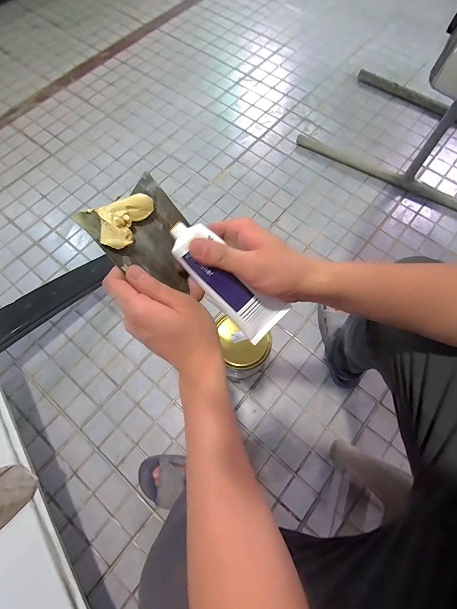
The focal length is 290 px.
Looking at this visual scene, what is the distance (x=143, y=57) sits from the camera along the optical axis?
1.562 meters

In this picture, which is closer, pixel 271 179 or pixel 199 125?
pixel 271 179

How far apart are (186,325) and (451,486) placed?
0.373 meters

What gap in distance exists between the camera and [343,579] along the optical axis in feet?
1.035

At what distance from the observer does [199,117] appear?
4.487ft

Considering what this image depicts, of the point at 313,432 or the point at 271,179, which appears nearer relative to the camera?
the point at 313,432

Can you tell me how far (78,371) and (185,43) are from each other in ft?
5.982

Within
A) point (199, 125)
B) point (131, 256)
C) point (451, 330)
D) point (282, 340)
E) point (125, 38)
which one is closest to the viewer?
point (131, 256)

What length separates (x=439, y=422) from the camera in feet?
1.227

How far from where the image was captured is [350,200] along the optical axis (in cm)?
116.9

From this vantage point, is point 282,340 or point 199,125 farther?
point 199,125

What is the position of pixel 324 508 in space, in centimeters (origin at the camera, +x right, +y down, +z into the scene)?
(25.7, 54.4, 77.8)

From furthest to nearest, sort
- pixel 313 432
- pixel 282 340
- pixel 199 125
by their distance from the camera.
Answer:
1. pixel 199 125
2. pixel 282 340
3. pixel 313 432

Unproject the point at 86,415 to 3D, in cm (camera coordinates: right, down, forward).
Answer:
(-41.9, 32.8, 86.1)

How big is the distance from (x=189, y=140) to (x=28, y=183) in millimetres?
709

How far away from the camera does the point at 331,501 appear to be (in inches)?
30.59

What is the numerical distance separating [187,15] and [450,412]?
2317 millimetres

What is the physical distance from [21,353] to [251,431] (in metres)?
0.766

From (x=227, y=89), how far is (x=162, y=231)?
1.549 meters

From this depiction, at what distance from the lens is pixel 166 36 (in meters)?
1.663

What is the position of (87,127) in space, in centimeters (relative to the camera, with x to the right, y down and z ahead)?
(-65.4, -82.3, 135.3)

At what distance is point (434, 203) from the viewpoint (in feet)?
3.878

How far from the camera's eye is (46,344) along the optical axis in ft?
3.109
